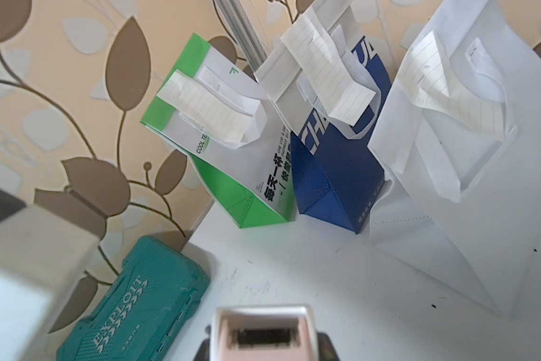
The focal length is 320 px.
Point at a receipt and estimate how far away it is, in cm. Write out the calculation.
Position in the image: (429, 82)
Endpoints: (407, 51), (486, 134)
Span in the image = sqrt((486 - 407)^2 + (134 - 51)^2) = 115 px
Physical span ≈ 10.6 cm
Distance from the camera = focal length * physical span / span in the image = 320 * 10.6 / 115 = 29.5 cm
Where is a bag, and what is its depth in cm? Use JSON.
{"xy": [460, 212], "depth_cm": 28.9}
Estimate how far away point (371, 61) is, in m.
0.443
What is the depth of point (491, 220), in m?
0.309
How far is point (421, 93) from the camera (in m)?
0.284
